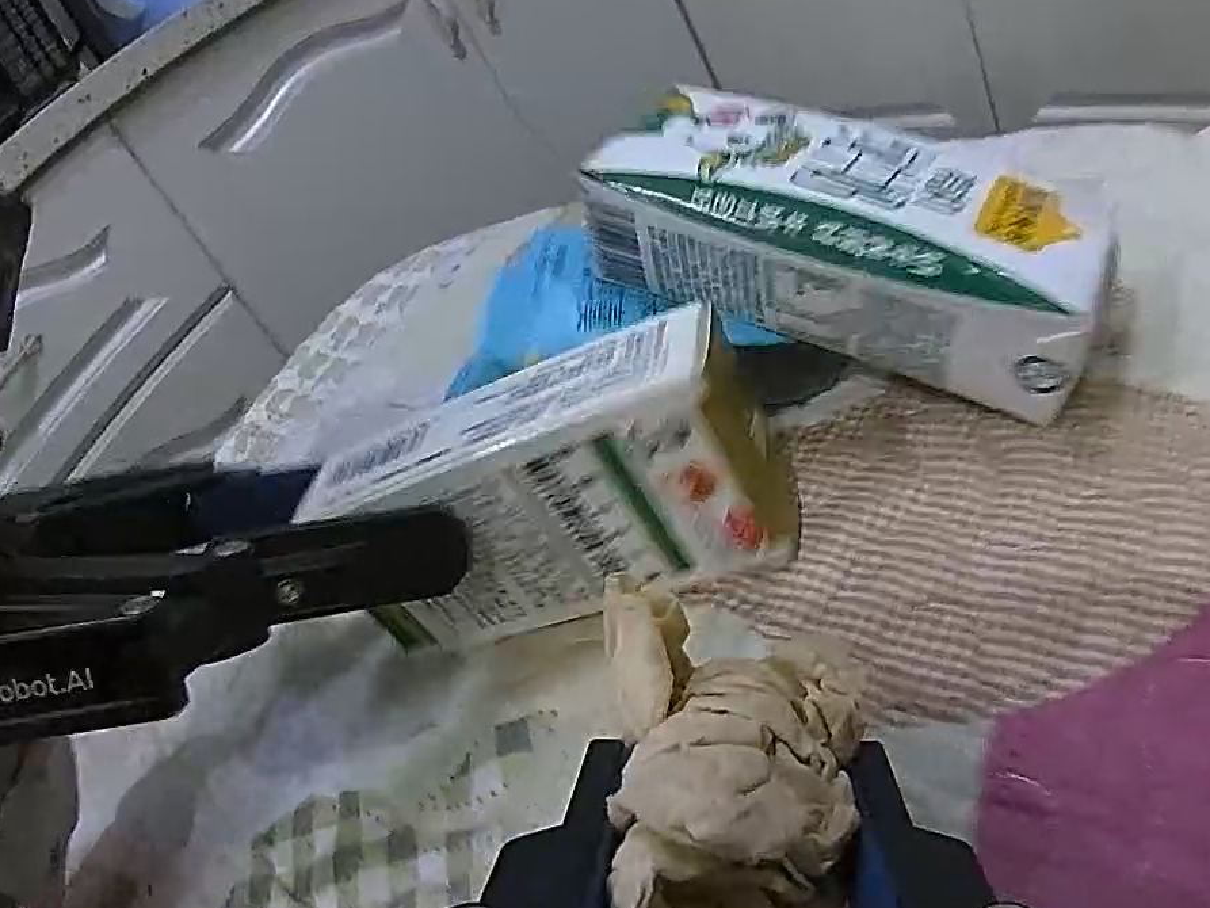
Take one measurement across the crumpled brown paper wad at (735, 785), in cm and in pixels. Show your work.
Real span ≈ 2.9 cm
Opposite edges: (621, 785), (848, 785)
Apparent span = 848 - 621 = 227 px
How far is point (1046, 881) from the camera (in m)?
0.12
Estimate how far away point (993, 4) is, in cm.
95.2
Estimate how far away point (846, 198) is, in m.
0.16
